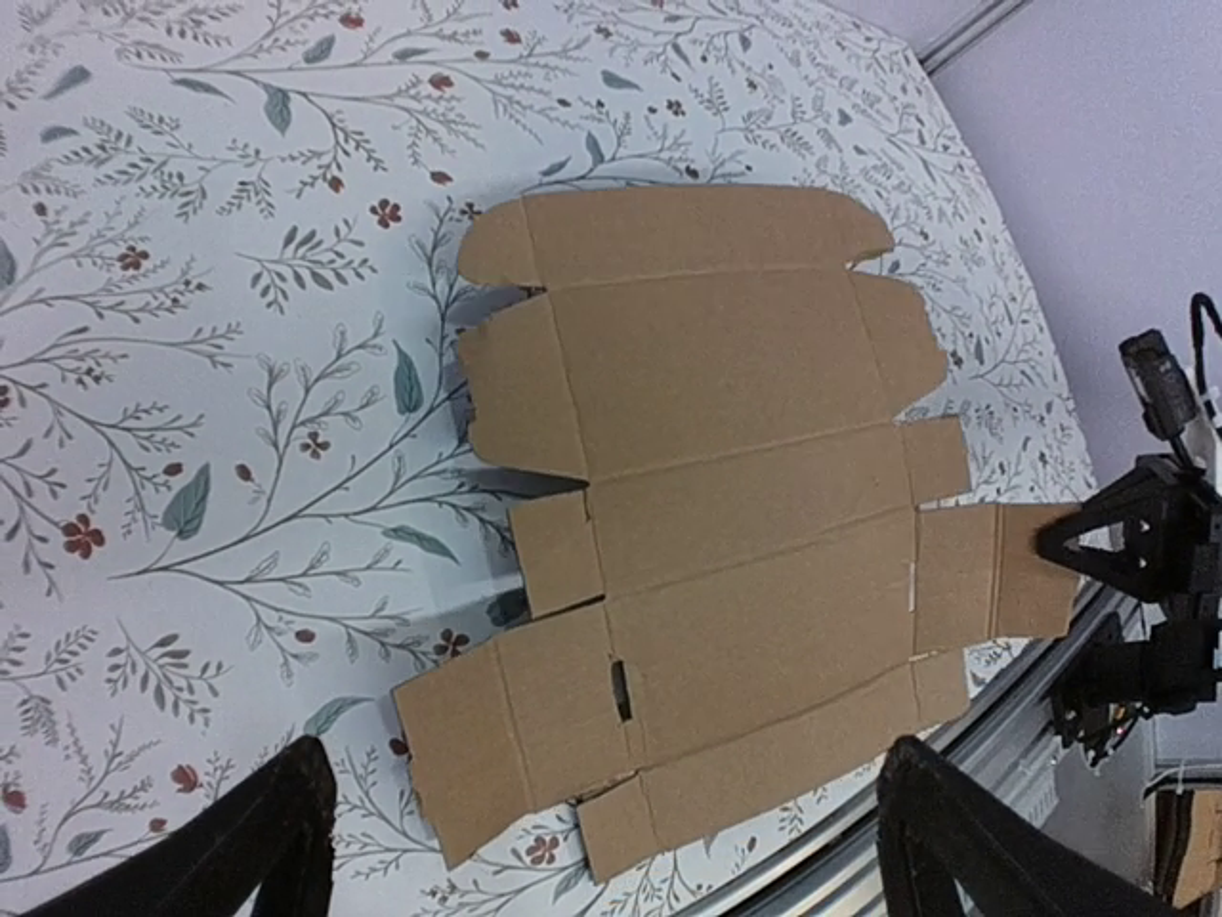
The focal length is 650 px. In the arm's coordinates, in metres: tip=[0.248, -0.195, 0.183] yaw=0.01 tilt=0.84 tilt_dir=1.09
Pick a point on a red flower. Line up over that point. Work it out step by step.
Red flower: pixel (79, 533)
Spot straight below the gripper: (416, 696)
Error right in the image ≈ -0.143 m
Error up in the image ≈ 0.048 m
Image right, in the arm's axes = (cos(yaw), sin(yaw)) = (cos(0.01), sin(0.01)) = (1.000, 0.010)
Image up, in the arm's axes = (-sin(yaw), cos(yaw)) = (-0.010, 1.000)
Move = error right × image right + error up × image up = -0.143 × (1.000, 0.010) + 0.048 × (-0.010, 1.000) = (-0.143, 0.047) m
New position = tip + move = (0.248, -0.195) + (-0.143, 0.047) = (0.105, -0.148) m
Length of the move = √((-0.143)² + 0.047²) = 0.151 m
Lined up before moving (within 0.02 m)? 0.151 ≥ 0.02, so no
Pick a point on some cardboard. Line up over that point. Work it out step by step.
Cardboard: pixel (753, 610)
Spot straight below the gripper: (416, 696)
Error right in the image ≈ 0.153 m
Error up in the image ≈ 0.034 m
Image right, in the arm's axes = (cos(yaw), sin(yaw)) = (cos(0.01), sin(0.01)) = (1.000, 0.010)
Image up, in the arm's axes = (-sin(yaw), cos(yaw)) = (-0.010, 1.000)
Move = error right × image right + error up × image up = 0.153 × (1.000, 0.010) + 0.034 × (-0.010, 1.000) = (0.153, 0.036) m
New position = tip + move = (0.248, -0.195) + (0.153, 0.036) = (0.401, -0.159) m
Length of the move = √(0.153² + 0.036²) = 0.157 m
Lined up before moving (within 0.02 m)? 0.157 ≥ 0.02, so no
